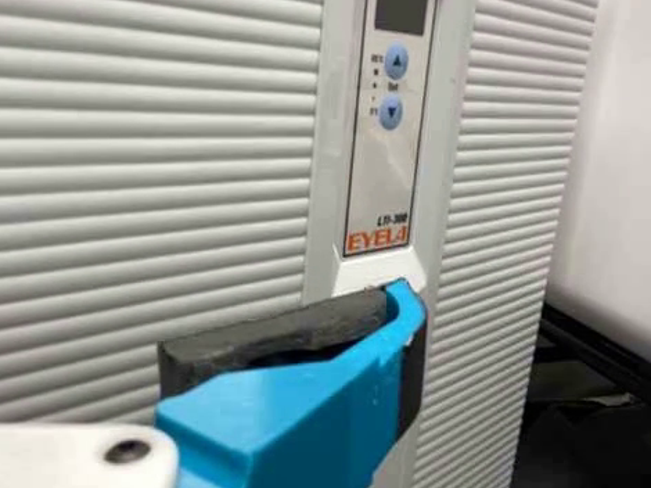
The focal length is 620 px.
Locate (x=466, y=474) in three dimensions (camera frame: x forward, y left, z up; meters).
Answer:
(0.350, -0.077, -0.127)

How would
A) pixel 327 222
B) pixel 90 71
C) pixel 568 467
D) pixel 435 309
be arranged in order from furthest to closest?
pixel 568 467 → pixel 435 309 → pixel 327 222 → pixel 90 71

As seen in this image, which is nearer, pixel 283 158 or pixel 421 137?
pixel 283 158

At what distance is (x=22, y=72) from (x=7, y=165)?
2.4cm

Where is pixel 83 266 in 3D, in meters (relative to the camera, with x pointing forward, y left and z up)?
(0.175, 0.068, -0.006)

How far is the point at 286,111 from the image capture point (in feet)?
0.668

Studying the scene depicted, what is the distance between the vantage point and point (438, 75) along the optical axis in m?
0.247

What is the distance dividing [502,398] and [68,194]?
271mm

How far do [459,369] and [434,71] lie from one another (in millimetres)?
151

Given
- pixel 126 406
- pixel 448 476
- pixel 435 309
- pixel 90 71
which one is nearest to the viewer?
pixel 90 71

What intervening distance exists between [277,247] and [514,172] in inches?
5.64

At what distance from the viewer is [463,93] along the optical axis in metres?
0.257

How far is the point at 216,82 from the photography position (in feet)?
0.606

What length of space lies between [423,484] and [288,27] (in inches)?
9.27

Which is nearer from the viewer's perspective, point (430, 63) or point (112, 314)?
point (112, 314)

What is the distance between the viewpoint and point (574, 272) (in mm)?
396

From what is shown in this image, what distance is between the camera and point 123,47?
0.544ft

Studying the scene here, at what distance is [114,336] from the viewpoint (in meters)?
0.186

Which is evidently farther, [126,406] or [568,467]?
[568,467]

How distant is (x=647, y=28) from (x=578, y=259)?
0.453ft

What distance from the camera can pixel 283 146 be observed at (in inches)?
8.13

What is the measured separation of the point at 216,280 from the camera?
20.3 cm

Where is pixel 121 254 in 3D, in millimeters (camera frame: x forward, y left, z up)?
(181, 59, -3)
